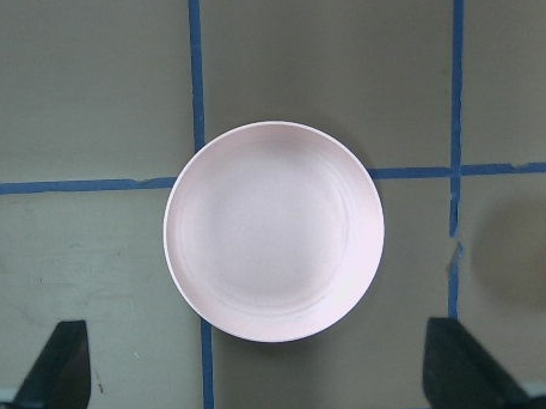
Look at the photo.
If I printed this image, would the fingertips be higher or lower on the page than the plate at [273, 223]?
Lower
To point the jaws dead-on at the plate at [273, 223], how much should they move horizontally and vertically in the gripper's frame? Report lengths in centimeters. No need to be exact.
Right by 3 cm and down by 6 cm
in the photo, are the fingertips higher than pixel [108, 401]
Yes
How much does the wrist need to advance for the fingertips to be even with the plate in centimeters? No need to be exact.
36 cm
